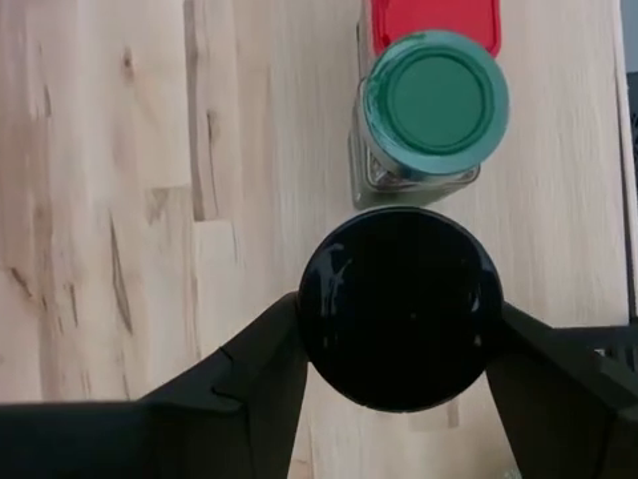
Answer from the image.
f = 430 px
A crop window starts centred on the image; to bring it closer to the green lid at <436, 99>, should it slide left or right?
right
In standard image coordinates, where y grows downward, which of the round dark lid at <399, 309> or the green lid at <436, 99> has the larger y value?
the round dark lid
Suppose you stand behind the camera facing the same way. Which shoulder, right or left, is the green lid at <436, 99> farther from?
left
